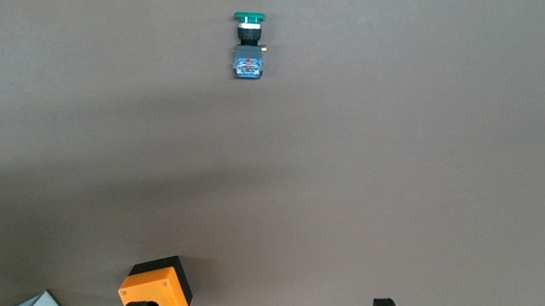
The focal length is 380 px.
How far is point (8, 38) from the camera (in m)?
0.47
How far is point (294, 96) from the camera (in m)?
0.51
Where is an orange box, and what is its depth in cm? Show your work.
Position in the image: (156, 281)
Edge pixels: (123, 302), (189, 288)
Apparent span = sqrt((189 - 123)**2 + (302 - 288)**2) = 67 px
True span ~ 9.1 cm
Distance = focal length * true span / apparent span = 380 * 9.1 / 67 = 51.6 cm
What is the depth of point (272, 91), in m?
0.51
